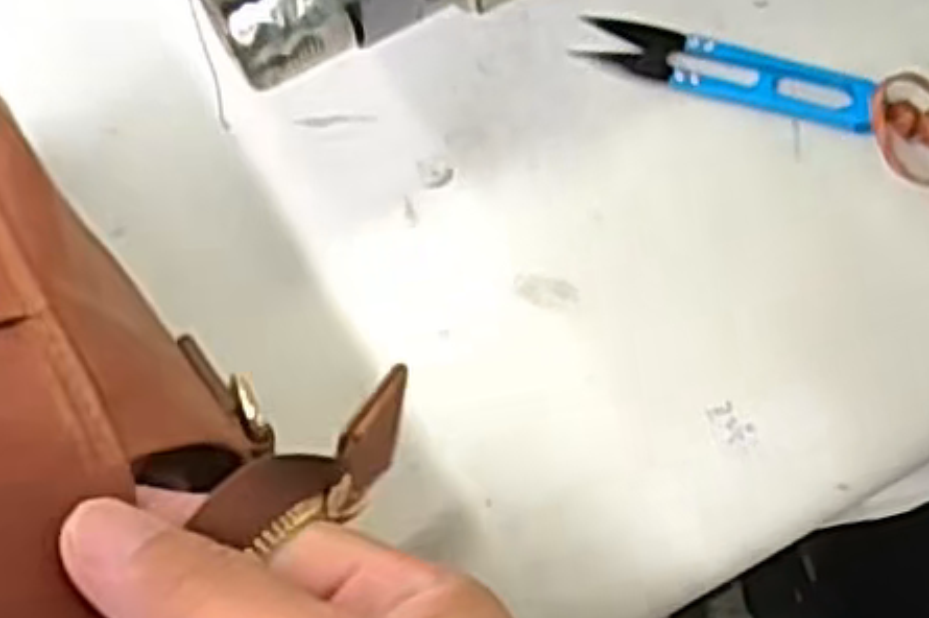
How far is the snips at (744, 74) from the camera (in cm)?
42.5
